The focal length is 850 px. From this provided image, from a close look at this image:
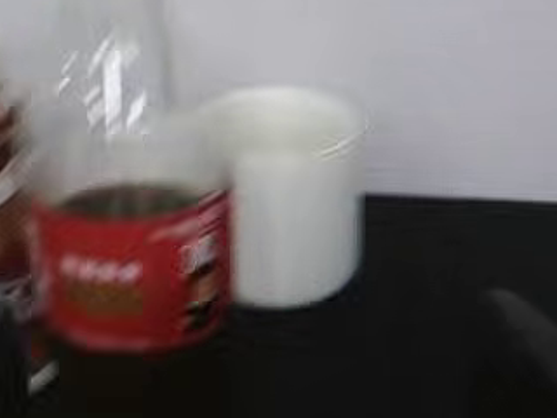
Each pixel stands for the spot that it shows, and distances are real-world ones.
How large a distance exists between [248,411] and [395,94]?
0.245m

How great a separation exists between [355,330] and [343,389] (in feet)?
0.149

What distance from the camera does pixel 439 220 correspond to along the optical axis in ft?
1.793

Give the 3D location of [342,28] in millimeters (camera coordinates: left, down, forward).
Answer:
(-40, -115, 542)

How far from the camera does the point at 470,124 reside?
559 millimetres

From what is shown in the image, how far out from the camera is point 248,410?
40.9cm

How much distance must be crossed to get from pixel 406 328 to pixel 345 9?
0.206 m

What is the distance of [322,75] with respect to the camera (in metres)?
0.560

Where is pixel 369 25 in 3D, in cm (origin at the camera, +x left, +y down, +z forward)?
(-5.8, -11.6, 53.8)

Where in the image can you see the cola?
(124, 305)

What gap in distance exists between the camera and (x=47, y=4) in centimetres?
56.8

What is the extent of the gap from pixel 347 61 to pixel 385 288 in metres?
0.156

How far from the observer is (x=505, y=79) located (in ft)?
1.780

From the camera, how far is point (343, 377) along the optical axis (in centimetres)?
42.7

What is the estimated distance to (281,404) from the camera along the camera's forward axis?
1.348ft
